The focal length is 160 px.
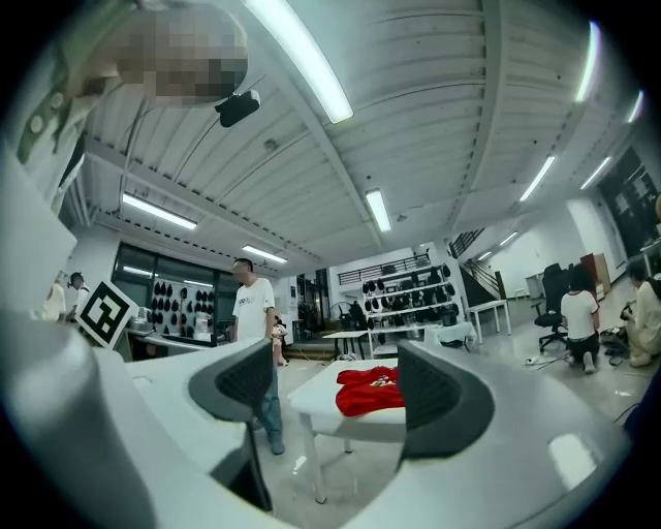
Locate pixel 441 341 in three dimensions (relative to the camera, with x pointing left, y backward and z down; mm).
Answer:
(-1689, -1941, 1155)

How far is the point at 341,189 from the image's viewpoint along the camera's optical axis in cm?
221.5

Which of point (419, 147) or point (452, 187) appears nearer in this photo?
point (419, 147)

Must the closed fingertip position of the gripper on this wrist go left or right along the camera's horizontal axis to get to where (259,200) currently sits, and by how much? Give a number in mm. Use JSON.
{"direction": "left", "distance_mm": 1092}

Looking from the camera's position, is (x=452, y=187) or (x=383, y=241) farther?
(x=383, y=241)

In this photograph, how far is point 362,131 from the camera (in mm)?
1364

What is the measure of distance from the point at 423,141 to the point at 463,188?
56.59 inches

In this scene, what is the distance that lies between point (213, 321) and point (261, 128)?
14.547ft

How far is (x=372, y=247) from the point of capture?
434.4 cm

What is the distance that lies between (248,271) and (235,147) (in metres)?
1.392

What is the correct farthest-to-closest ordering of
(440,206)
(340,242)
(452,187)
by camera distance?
(340,242) > (440,206) > (452,187)

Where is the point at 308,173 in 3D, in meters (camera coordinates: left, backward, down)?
(0.285, -1.862, -1.208)

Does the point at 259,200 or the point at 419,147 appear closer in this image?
the point at 419,147

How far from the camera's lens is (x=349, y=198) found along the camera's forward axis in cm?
243.4

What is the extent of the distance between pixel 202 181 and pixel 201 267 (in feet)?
9.622

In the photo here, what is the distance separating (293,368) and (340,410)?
130.74 inches

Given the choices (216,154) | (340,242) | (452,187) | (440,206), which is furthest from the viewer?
(340,242)

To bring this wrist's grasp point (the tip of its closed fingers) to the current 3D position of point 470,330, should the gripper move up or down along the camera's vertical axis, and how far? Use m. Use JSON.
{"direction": "down", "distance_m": 0.949}

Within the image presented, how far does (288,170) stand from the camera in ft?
5.865

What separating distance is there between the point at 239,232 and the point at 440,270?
4437 mm

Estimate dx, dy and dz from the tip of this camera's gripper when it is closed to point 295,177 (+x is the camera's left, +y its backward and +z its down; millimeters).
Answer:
(449, -1795, -1231)

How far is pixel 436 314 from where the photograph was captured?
2.936 metres

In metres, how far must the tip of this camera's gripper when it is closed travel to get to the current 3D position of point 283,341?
4.606

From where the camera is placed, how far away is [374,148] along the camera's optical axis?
1568mm

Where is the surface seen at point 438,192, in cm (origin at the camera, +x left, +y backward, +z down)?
(-193.8, -232.6, -130.3)

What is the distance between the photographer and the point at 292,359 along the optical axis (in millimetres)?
3849

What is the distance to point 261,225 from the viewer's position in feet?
9.447
